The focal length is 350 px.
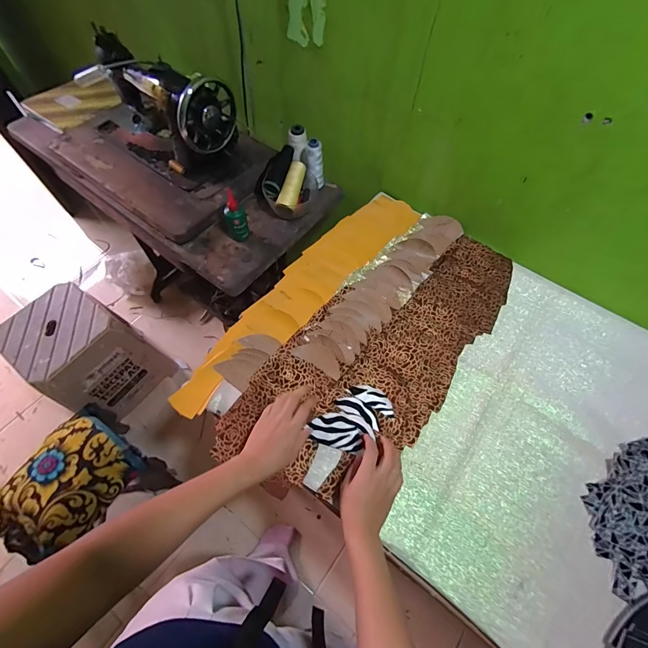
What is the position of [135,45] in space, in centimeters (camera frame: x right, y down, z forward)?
(-58.9, -86.8, 107.9)

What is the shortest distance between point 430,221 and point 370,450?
1.702 ft

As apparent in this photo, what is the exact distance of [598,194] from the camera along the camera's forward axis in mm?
561

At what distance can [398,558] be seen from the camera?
489mm

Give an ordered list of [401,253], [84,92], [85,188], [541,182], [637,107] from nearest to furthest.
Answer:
[637,107] → [541,182] → [401,253] → [85,188] → [84,92]

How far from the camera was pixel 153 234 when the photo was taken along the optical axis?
0.773 metres

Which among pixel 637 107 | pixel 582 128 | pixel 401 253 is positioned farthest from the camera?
pixel 401 253

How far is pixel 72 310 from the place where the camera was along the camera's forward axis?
1.094 meters

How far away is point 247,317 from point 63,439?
697 mm

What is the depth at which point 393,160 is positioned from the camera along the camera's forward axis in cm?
75.7

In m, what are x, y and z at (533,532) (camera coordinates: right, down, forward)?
(0.307, 0.305, 0.506)

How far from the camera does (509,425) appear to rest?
57.8cm

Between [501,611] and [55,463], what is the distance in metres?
1.027

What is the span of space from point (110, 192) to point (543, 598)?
1111 mm

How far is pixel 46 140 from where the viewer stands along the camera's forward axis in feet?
3.023

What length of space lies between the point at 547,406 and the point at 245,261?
2.055 ft

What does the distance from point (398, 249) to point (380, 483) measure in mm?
463

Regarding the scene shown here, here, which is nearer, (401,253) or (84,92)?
(401,253)

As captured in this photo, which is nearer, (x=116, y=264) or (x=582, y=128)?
(x=582, y=128)

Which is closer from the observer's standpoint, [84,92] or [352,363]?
[352,363]

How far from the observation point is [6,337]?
1.047 metres

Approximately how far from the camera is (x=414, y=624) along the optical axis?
102.3 centimetres

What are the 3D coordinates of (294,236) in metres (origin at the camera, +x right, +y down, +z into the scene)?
(-0.067, -0.200, 0.792)
